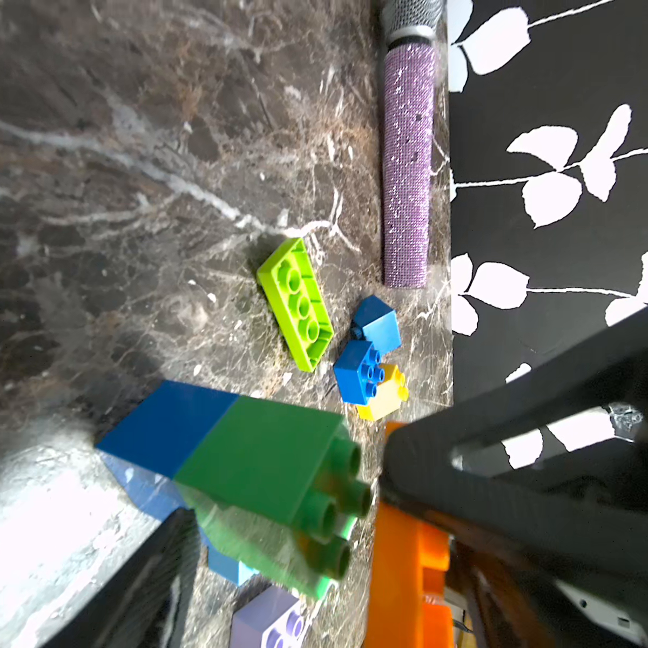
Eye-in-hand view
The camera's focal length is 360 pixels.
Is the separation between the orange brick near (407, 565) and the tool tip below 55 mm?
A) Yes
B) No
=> A) Yes
